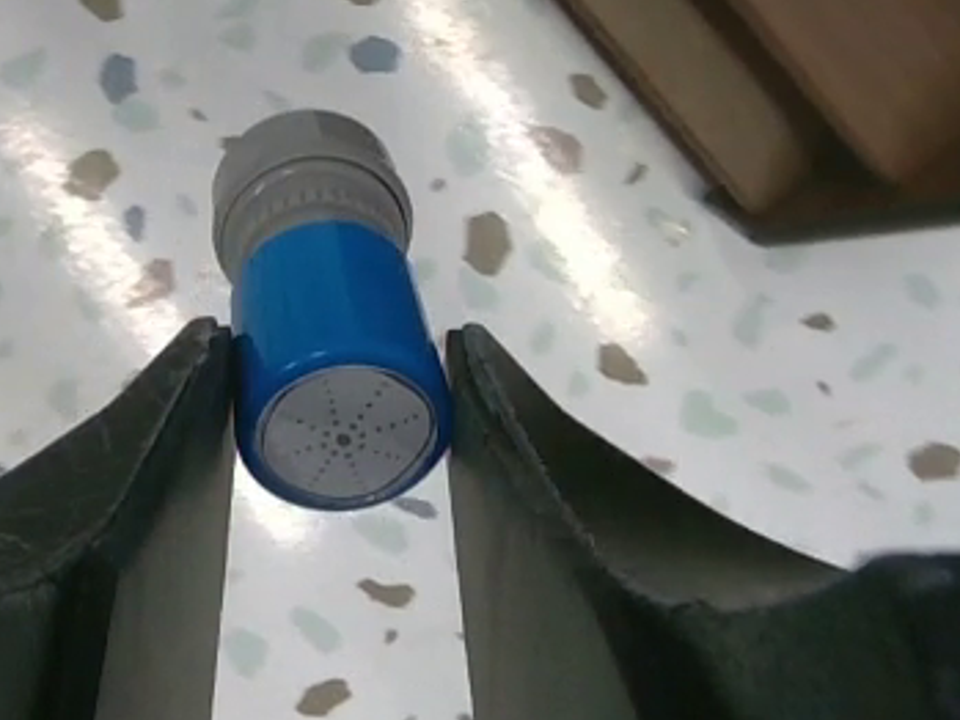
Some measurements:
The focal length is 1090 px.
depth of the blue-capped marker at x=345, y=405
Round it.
13 cm
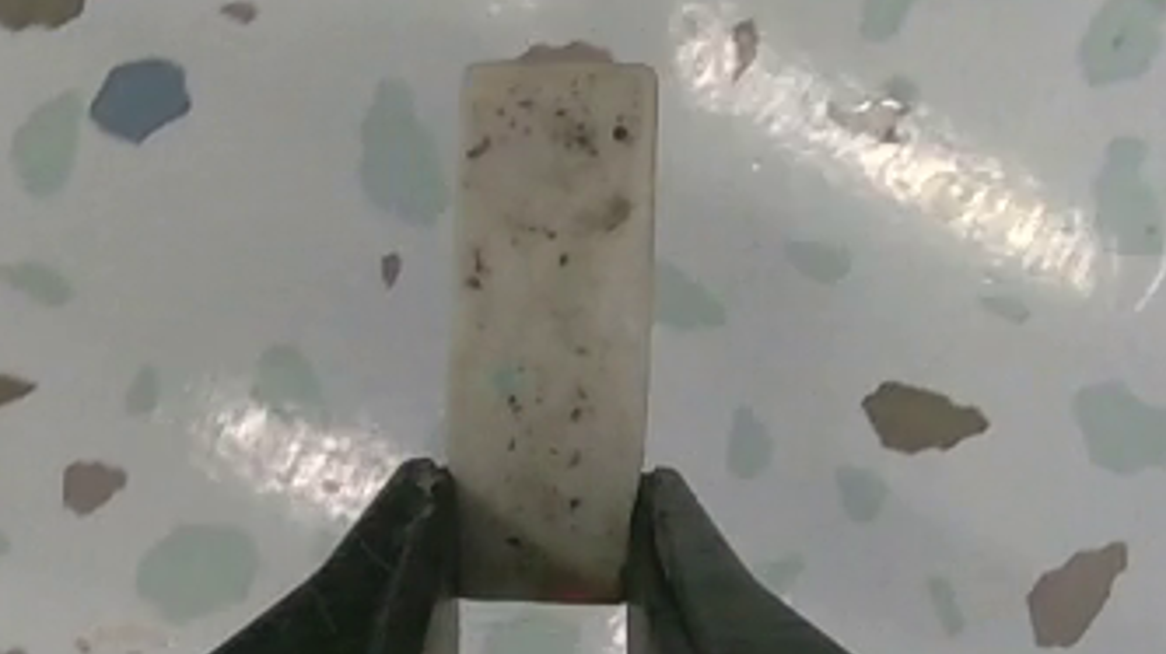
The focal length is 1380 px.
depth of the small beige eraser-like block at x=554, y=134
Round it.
14 cm
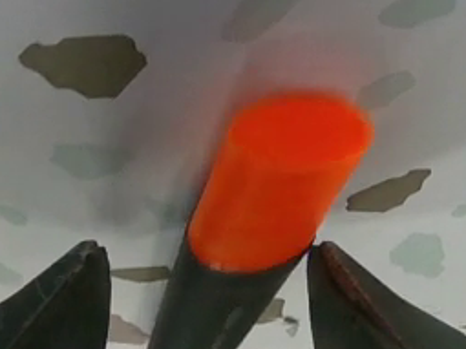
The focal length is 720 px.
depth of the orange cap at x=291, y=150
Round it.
12 cm
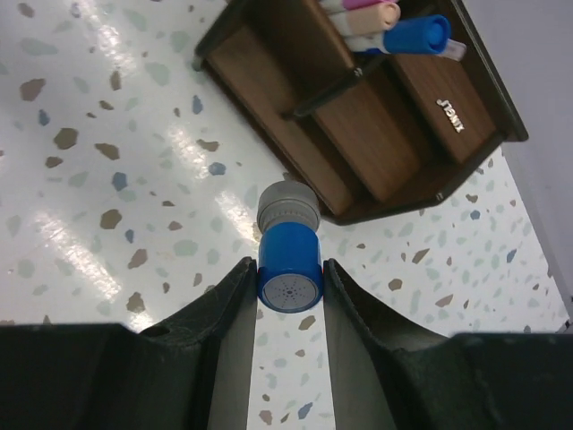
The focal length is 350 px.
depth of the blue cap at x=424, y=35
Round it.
16 cm
